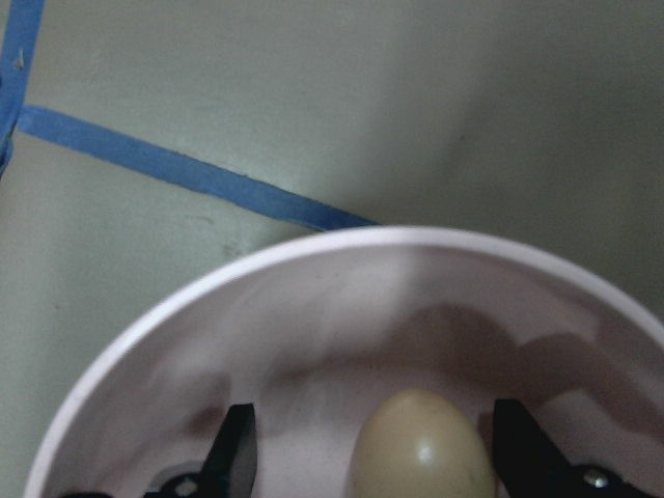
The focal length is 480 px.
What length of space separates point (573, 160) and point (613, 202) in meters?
0.02

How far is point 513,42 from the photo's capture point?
14.7cm

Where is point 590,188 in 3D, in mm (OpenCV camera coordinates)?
(82, -20, 155)

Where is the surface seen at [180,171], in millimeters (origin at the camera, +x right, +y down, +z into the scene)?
(-50, -25, 155)

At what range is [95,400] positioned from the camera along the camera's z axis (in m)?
0.10

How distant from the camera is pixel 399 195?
0.510ft

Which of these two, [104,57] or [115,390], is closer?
[115,390]

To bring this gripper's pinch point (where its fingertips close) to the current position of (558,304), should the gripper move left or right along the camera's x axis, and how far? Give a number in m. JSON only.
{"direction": "right", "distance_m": 0.059}

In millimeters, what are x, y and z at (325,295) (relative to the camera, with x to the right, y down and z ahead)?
(-3, 13, 142)

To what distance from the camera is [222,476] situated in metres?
0.11

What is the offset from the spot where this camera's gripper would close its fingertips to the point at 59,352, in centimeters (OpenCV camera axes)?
(-10.7, -2.2, 0.5)

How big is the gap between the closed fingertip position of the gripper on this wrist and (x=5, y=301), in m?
0.13

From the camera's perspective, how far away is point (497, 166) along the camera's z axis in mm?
154

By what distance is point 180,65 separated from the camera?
0.15 meters

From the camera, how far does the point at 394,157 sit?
153mm

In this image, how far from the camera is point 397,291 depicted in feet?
0.46

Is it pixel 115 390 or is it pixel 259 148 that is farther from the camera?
pixel 259 148

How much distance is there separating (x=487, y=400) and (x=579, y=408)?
1.09 inches

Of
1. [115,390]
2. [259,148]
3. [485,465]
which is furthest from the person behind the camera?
[259,148]

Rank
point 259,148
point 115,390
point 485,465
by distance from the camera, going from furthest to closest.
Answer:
point 259,148 → point 485,465 → point 115,390

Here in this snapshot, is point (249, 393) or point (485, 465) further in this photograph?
point (249, 393)

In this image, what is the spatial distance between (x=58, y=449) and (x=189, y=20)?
0.401ft

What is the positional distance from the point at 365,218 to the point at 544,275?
0.197 ft

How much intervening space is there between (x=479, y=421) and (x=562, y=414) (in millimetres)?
25

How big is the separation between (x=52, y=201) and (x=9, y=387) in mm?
69

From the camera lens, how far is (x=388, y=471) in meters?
0.13
